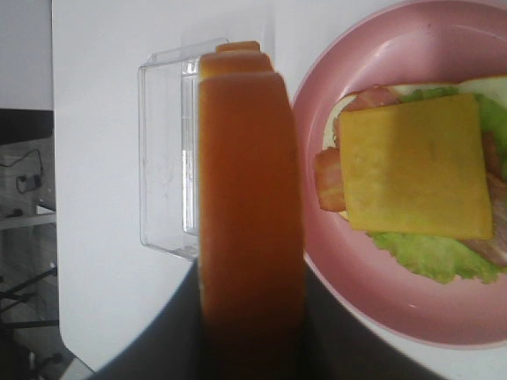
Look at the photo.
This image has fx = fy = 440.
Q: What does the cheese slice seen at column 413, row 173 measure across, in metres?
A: approx. 0.09 m
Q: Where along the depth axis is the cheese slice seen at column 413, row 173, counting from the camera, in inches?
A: approx. 10 in
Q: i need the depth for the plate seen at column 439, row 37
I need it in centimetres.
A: approx. 28 cm
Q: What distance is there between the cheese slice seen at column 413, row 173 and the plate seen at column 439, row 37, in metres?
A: approx. 0.09 m
